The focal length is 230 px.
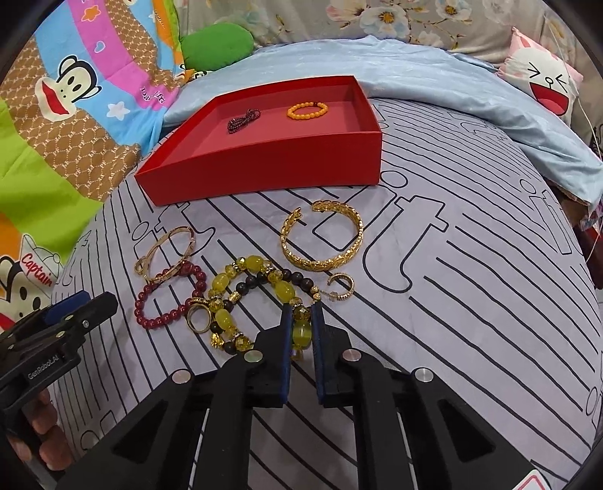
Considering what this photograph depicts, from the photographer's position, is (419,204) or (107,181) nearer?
(419,204)

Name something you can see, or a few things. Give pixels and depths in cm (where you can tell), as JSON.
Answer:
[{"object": "orange bead bracelet", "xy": [307, 110]}, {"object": "gold ring", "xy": [198, 318]}, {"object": "thin gold bangle", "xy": [169, 256]}, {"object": "light blue quilt", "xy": [452, 98], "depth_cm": 26.8}, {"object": "red box", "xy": [264, 169], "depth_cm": 18.3}, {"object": "gold cuff", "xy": [324, 241], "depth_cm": 16.5}]

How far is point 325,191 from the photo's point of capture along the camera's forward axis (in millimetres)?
194

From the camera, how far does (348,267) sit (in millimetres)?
150

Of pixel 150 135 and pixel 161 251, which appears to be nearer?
pixel 161 251

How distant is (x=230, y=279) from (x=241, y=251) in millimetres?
23

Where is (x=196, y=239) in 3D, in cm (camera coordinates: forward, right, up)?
(18.8, -9.3, 1.3)

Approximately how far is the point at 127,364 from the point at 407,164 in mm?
306

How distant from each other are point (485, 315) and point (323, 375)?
11.8 cm

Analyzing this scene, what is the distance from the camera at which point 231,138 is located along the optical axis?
0.973 ft

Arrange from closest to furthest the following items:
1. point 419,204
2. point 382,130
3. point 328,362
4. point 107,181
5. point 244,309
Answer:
point 328,362 < point 244,309 < point 419,204 < point 382,130 < point 107,181

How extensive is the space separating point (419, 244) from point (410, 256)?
1.3 centimetres

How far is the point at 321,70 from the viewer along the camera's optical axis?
374 millimetres

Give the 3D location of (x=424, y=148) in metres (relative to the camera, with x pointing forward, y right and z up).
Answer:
(0.216, 0.135, 0.118)

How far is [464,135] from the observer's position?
0.755ft

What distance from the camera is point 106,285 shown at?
0.585 feet

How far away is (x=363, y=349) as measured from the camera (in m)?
0.119

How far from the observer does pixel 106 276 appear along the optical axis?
0.608 ft
